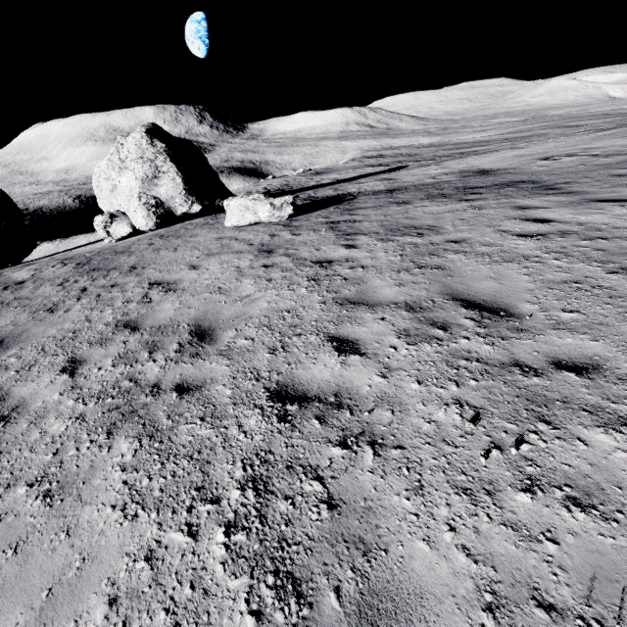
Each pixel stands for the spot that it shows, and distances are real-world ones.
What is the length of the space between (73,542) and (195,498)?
35.5 inches

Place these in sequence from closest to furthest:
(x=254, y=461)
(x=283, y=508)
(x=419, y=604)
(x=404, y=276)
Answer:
(x=419, y=604)
(x=283, y=508)
(x=254, y=461)
(x=404, y=276)

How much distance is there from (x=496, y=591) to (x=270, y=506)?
1455 mm

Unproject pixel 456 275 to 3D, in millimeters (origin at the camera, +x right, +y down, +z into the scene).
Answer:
(2348, -621, 5164)

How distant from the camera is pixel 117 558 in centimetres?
219

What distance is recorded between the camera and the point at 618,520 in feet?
6.23

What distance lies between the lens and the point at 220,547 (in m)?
2.14

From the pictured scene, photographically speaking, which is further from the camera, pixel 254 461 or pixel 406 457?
pixel 254 461

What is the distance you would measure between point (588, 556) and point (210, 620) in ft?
7.19

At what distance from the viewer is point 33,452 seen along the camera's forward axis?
3.24 meters

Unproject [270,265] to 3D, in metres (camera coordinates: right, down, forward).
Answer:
(-1.00, -1.14, 7.35)

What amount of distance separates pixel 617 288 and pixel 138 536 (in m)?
5.82

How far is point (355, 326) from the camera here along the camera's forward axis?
432cm

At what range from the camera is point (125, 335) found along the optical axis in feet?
17.5

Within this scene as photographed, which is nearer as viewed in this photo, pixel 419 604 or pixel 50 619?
pixel 419 604

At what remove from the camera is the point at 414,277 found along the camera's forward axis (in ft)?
17.6

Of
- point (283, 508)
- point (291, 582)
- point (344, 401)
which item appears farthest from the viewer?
point (344, 401)

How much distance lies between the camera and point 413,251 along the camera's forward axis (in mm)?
6496

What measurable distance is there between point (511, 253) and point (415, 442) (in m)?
4.52

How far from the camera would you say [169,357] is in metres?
4.47

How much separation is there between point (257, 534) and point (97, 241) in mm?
26969

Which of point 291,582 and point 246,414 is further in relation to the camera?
point 246,414

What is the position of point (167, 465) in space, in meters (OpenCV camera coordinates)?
(-1.31, 1.37, 2.81)
